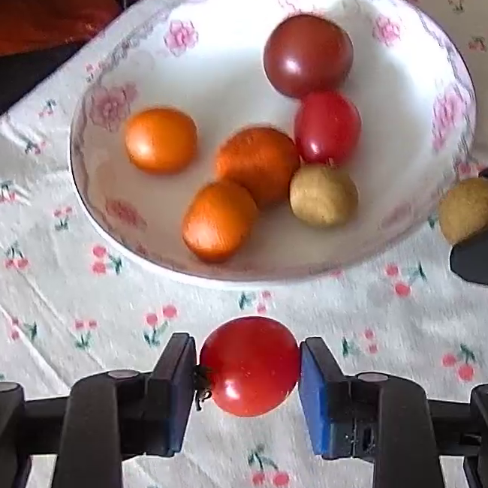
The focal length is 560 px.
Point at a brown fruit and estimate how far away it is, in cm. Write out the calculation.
Location: (323, 194)
Edges: (289, 197), (357, 197)
Size in pixels = 357 − 289 = 68 px
Actual size ≈ 2.6 cm
Depth = focal length × actual size / size in pixels = 560 × 2.6 / 68 = 21.4 cm
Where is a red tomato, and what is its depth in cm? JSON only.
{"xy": [248, 365], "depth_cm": 14.2}
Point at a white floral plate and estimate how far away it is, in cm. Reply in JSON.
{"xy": [456, 94], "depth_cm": 21.9}
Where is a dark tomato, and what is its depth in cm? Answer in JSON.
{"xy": [307, 54], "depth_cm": 23.5}
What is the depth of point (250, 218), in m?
0.21
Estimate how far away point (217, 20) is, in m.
0.28
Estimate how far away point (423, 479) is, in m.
0.07
